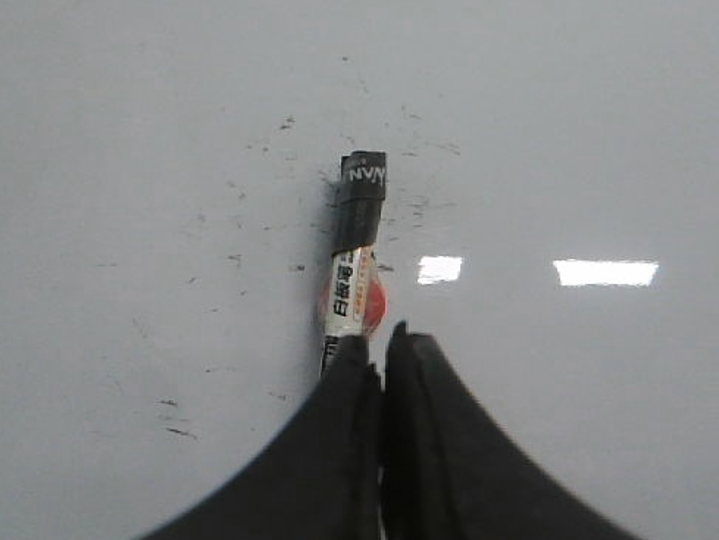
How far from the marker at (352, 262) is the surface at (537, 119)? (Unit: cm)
11.3 centimetres
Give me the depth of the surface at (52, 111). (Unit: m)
0.339 metres
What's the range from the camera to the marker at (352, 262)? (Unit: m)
0.310 metres
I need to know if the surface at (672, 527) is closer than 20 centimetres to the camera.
No
